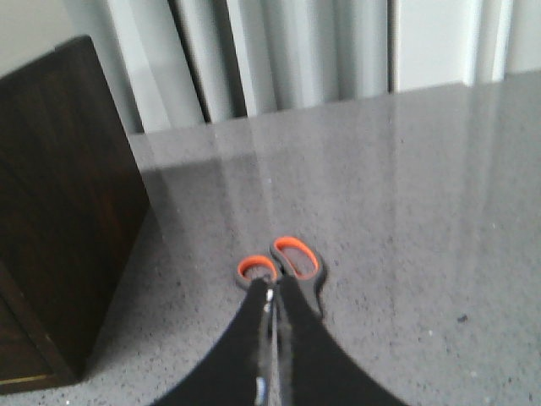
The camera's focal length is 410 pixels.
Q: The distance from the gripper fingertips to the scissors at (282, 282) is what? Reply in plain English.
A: About 1.2 cm.
